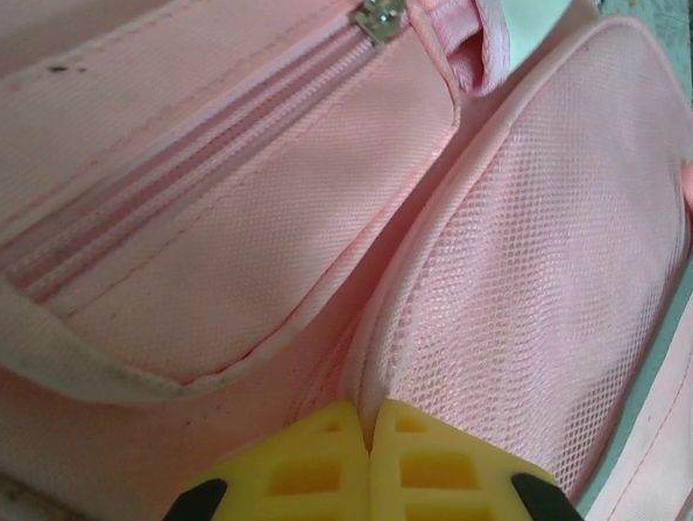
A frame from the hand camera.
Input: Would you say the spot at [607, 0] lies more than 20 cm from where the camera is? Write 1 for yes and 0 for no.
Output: 1
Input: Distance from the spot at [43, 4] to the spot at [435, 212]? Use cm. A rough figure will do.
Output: 9
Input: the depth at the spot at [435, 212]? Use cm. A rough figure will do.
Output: 11
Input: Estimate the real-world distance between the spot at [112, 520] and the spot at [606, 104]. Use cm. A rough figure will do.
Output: 19
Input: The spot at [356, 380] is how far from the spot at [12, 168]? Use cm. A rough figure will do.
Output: 7
